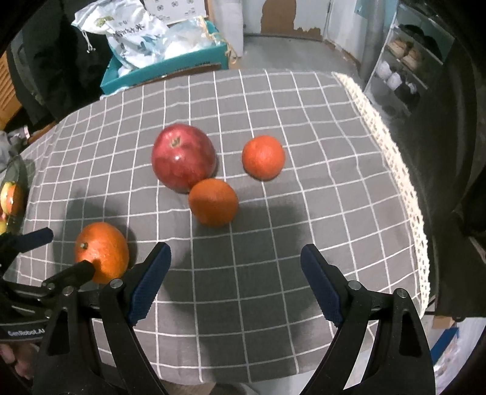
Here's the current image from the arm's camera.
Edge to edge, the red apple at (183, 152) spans 2.5 inches.
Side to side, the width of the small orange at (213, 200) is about 1.6 inches.
